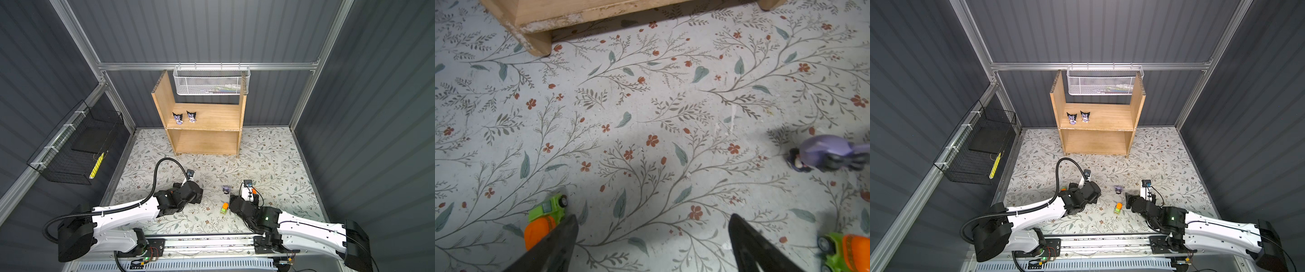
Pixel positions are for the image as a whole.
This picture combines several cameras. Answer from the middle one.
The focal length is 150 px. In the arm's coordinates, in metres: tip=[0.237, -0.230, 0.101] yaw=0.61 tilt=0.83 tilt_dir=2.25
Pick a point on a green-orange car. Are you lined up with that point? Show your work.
Green-orange car: at (545, 212)
Spot straight below the gripper: (657, 212)
Gap right in the image ~ -0.117 m
Gap up in the image ~ 0.002 m
Image right, in the arm's axes = (cos(yaw), sin(yaw)) = (cos(0.61), sin(0.61)) = (0.820, 0.573)
Image up, in the arm's axes = (-sin(yaw), cos(yaw)) = (-0.573, 0.820)
Move = gap right * image right + gap up * image up = -0.117 * (0.820, 0.573) + 0.002 * (-0.573, 0.820) = (-0.097, -0.065) m
Goal = tip + move = (0.237, -0.230) + (-0.097, -0.065) = (0.140, -0.295) m
Distance to move = sqrt((-0.097)**2 + (-0.065)**2) = 0.117 m
Lined up (within 0.02 m)? 0.117 >= 0.02, so no
